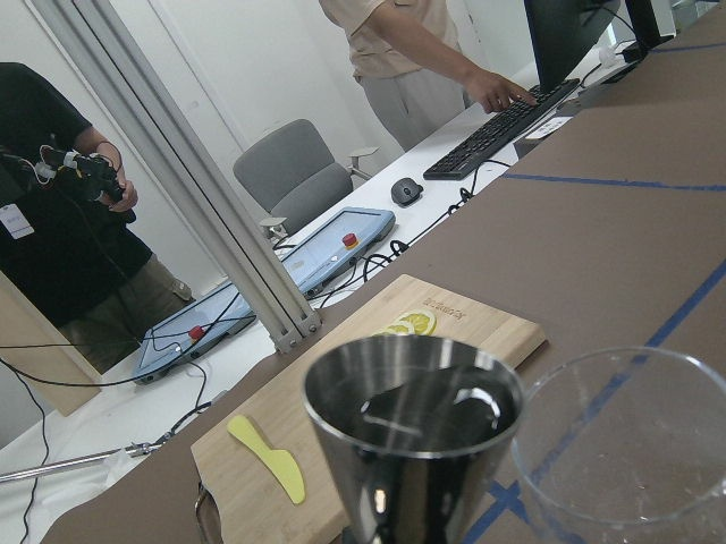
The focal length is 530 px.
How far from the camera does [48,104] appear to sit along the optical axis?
4.794 feet

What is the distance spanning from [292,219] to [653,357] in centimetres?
210.6

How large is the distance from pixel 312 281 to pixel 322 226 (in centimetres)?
26.0

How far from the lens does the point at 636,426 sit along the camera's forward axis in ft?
0.605

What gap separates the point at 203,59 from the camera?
2.421 m

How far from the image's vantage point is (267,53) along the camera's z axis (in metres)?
2.551

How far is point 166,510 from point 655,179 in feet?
2.130

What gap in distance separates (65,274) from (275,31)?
5.480ft

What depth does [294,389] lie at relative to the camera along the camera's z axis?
0.584 metres

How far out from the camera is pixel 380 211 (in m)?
1.159

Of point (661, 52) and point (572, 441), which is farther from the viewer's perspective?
point (661, 52)

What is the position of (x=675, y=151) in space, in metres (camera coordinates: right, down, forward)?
(0.377, -0.150, 0.635)

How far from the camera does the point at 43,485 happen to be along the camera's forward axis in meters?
0.957

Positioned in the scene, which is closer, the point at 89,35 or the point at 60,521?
the point at 89,35

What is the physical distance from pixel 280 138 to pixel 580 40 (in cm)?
150.5

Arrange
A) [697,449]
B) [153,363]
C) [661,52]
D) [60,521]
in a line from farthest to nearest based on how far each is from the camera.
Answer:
[153,363] → [661,52] → [60,521] → [697,449]

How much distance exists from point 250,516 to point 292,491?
1.72 inches

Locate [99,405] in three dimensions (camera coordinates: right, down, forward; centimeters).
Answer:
(-56.5, 27.9, 112.7)

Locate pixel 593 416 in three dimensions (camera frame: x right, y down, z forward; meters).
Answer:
(0.082, 0.050, 0.188)

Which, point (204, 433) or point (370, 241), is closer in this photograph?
point (204, 433)

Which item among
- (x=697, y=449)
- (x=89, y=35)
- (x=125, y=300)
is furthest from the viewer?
(x=125, y=300)

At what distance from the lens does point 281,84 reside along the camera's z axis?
102.85 inches

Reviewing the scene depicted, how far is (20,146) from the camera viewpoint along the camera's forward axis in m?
1.380
